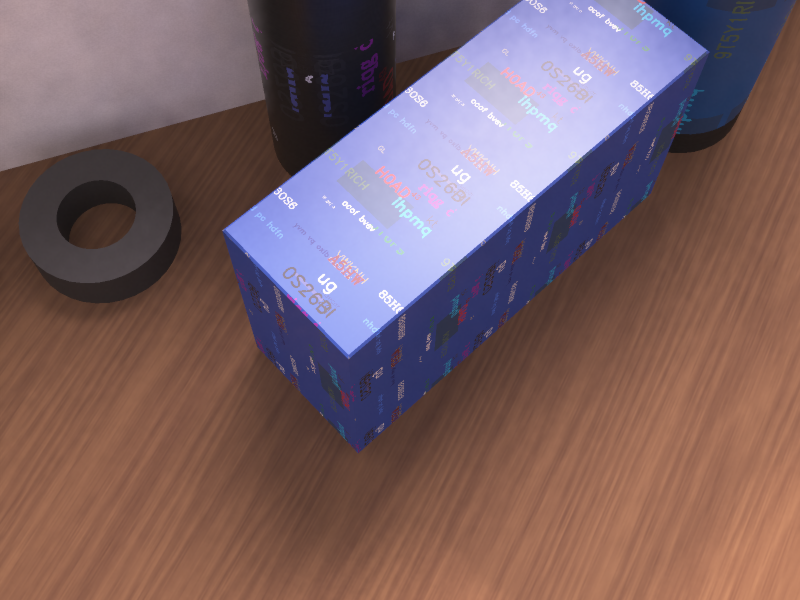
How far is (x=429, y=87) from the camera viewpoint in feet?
1.221

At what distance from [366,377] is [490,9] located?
20.6 cm

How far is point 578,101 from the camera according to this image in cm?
37.0

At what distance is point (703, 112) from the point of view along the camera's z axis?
45.0 cm

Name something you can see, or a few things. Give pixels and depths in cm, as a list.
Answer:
- box (460, 202): 35.3 cm

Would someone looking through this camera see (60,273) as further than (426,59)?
No

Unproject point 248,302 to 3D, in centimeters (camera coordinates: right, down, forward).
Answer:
(-5.4, 0.1, 39.3)

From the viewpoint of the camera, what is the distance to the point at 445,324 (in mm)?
381

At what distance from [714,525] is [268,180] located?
23.0 centimetres

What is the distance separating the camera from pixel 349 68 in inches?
15.37

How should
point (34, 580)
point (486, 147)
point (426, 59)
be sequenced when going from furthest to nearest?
point (426, 59) > point (34, 580) > point (486, 147)

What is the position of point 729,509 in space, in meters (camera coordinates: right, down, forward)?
(0.124, 0.079, 0.412)

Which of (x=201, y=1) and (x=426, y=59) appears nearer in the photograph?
(x=201, y=1)

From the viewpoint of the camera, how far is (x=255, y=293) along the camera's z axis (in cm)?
37.3

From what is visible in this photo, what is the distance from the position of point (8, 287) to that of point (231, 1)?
0.486 ft

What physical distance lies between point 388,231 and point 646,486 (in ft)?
0.492

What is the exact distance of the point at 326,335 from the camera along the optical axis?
1.096 ft

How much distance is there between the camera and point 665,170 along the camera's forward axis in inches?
18.67
